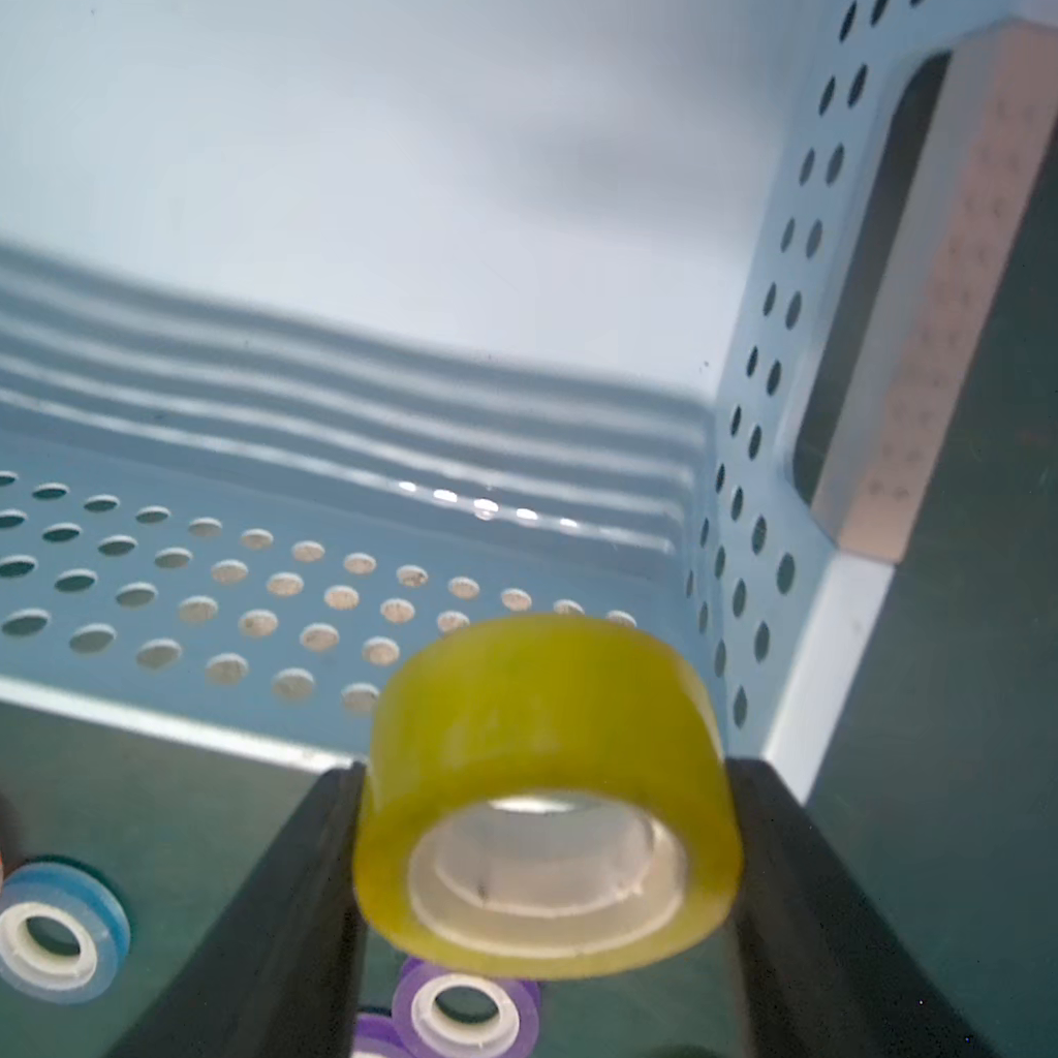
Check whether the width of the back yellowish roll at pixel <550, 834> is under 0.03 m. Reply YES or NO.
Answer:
NO
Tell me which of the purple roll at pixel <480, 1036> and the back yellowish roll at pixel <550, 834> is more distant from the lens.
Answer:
the purple roll
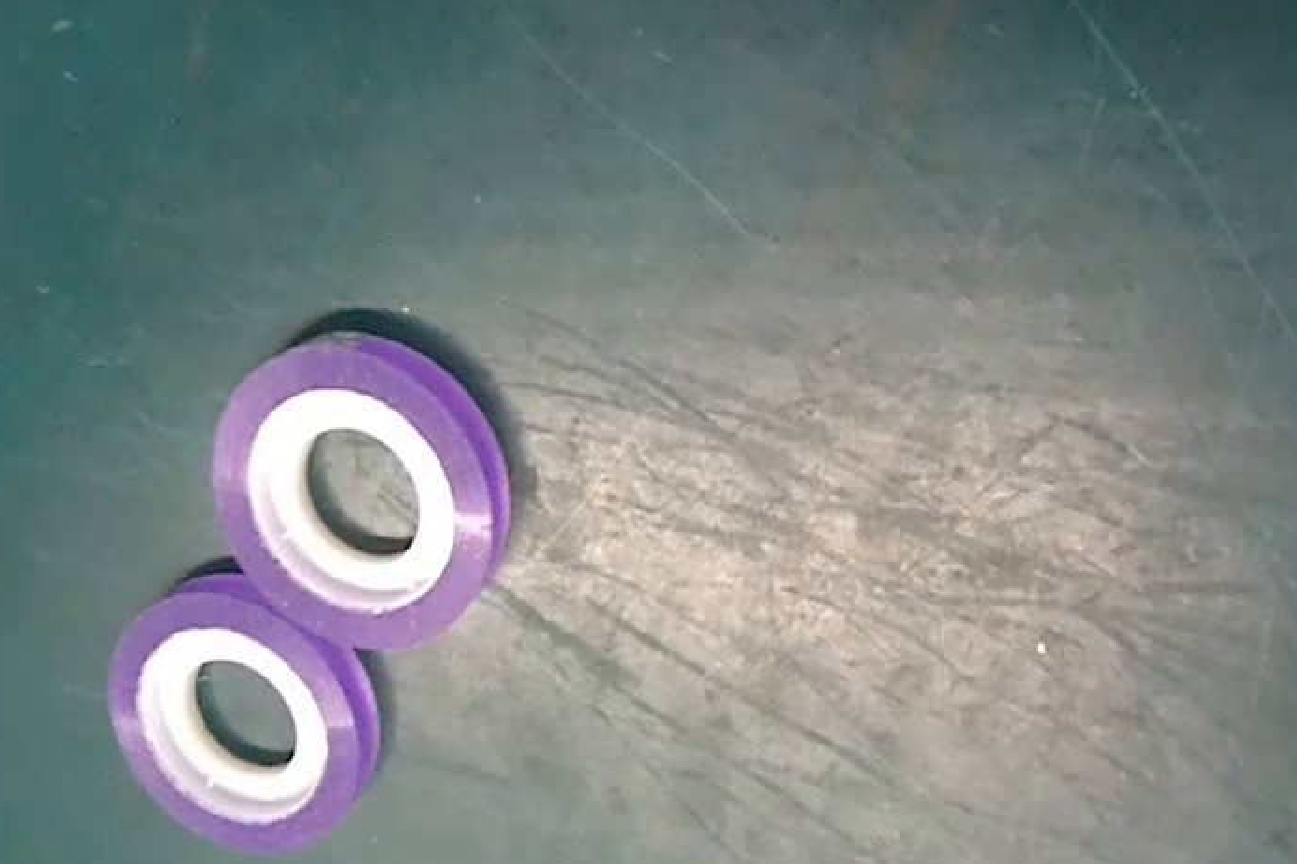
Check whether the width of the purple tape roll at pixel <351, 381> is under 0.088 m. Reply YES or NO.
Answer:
YES
